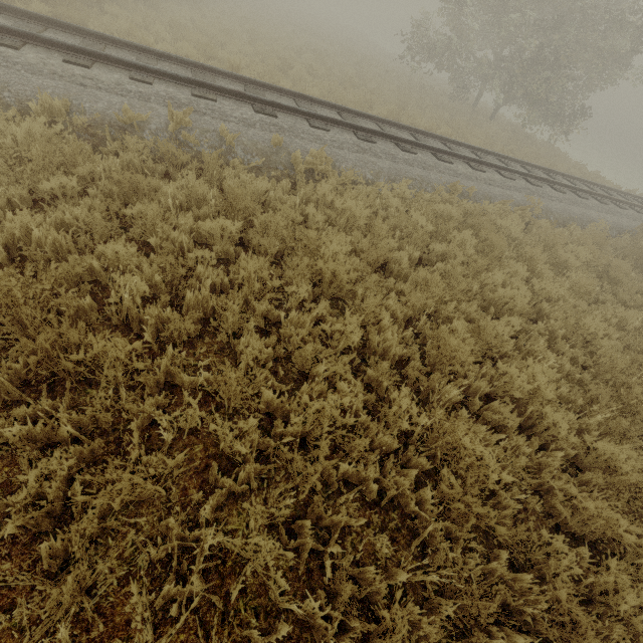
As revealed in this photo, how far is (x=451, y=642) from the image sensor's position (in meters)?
2.53

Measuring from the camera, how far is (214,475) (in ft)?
8.71

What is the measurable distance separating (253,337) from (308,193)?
3.85 meters

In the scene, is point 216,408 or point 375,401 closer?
point 216,408

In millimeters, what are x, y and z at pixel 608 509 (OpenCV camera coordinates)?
(2659, 1746, 2980)

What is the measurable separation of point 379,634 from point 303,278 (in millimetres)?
3734

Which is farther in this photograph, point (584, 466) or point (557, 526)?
point (584, 466)

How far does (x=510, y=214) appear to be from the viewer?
8391 millimetres

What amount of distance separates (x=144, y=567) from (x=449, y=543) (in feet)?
8.52

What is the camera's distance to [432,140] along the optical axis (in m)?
11.4

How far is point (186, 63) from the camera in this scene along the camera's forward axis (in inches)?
318

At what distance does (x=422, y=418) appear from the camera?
3383mm

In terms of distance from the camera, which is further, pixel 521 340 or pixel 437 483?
pixel 521 340

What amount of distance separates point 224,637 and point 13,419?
2.20 metres

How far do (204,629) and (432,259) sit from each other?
6.23 meters

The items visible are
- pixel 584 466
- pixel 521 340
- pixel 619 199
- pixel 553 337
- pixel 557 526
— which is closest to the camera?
pixel 557 526

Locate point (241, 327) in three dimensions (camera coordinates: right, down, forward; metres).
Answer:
(-1.00, 0.07, 4.02)

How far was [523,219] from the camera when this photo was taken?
31.1 feet

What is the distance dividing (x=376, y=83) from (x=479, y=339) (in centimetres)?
1938

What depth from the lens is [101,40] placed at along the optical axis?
7410mm

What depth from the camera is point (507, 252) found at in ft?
23.6

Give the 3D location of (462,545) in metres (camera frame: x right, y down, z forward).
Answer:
(1.25, 1.97, 2.84)

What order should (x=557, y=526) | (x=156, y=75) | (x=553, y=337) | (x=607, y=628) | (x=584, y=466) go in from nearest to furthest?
(x=607, y=628)
(x=557, y=526)
(x=584, y=466)
(x=553, y=337)
(x=156, y=75)
